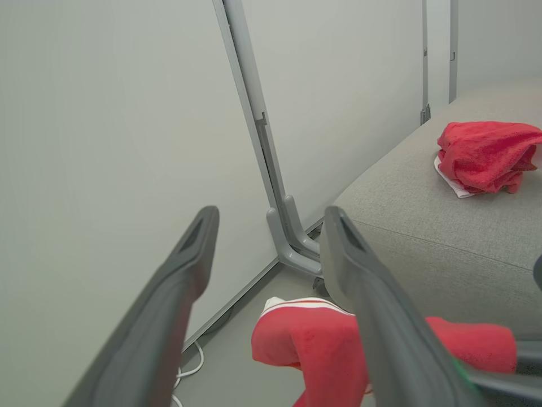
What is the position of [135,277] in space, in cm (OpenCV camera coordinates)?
(-27.7, 15.1, 57.5)

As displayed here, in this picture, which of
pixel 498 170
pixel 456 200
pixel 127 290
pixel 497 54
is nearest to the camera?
pixel 498 170

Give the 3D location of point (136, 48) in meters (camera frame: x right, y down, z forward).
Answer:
(-0.243, -0.281, 0.491)

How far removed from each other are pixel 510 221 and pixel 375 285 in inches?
16.62

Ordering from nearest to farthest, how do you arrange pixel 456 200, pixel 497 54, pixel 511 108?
pixel 456 200 < pixel 511 108 < pixel 497 54

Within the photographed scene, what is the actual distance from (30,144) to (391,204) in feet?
1.951

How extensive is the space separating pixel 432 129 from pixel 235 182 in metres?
0.550

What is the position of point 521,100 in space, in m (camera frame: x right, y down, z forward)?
(0.678, -0.277, 0.693)

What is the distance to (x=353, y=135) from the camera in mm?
1050

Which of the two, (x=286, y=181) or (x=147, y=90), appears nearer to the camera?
(x=147, y=90)

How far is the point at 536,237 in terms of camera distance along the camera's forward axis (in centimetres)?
33.1

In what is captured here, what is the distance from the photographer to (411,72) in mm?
1303

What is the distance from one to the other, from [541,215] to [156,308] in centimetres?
48.4

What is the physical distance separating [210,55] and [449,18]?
52.97 inches

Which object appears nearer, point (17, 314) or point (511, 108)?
point (17, 314)

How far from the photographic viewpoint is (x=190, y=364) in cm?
70.7

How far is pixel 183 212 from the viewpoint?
62.3 cm

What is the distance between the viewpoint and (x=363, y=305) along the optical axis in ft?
0.225

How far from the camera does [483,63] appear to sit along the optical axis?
125.9 cm

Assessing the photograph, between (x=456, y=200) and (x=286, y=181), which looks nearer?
(x=456, y=200)

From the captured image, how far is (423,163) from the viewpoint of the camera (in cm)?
55.0

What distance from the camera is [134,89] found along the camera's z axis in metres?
0.505

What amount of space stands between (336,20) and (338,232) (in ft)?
3.224
